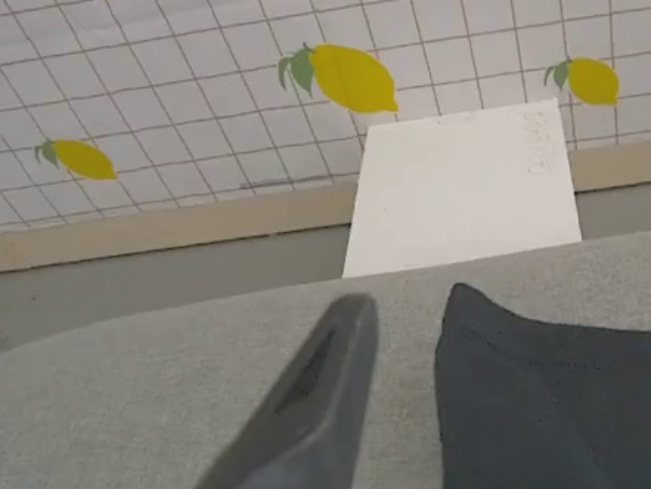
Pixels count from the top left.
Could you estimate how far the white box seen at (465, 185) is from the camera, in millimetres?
732 millimetres

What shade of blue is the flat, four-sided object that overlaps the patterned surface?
It is white, not blue.

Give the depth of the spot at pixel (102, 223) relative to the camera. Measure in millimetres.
1019 millimetres

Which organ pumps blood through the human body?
The heart

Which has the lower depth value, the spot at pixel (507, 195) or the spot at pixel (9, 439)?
The spot at pixel (9, 439)

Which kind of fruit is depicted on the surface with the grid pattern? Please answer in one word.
Lemon

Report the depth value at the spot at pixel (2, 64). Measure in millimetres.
867 millimetres

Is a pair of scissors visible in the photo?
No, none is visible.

